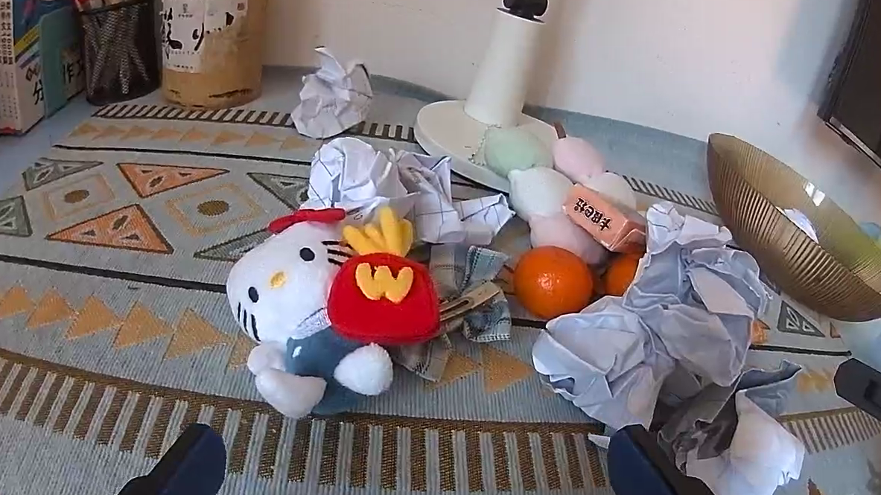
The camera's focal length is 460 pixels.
- Cropping steadily from the right border, which object starts losing pixels first: the plush cat toy near (321, 310) or the tangerine near (552, 280)? Return JSON.
- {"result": "the tangerine"}
- If the aim is to nudge the plush cat toy near (321, 310) so it ends up nearer the tangerine near (552, 280), should the gripper contact the plush cat toy near (321, 310) on its left or right side from the camera's perspective? Return JSON.
- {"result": "left"}
